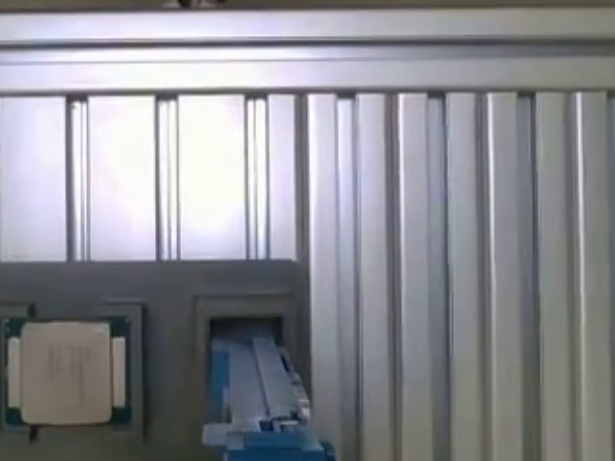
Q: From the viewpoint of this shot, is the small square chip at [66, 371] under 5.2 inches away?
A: nope
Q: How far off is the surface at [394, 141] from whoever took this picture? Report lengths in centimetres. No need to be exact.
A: approximately 34 centimetres
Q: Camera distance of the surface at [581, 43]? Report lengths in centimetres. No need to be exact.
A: approximately 35 centimetres
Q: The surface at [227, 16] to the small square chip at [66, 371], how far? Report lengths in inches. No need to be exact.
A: approximately 7 inches
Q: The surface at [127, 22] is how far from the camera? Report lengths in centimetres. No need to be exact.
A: approximately 32 centimetres
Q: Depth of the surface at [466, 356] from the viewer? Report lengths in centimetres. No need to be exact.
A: approximately 34 centimetres
